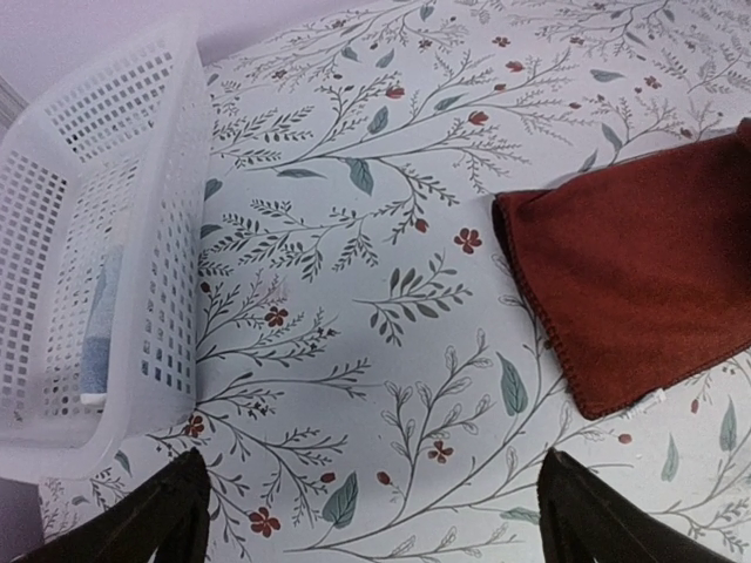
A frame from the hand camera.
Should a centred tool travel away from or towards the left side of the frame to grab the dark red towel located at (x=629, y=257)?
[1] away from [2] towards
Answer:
[1] away from
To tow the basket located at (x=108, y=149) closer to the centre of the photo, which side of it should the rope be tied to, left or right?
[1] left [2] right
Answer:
[2] right
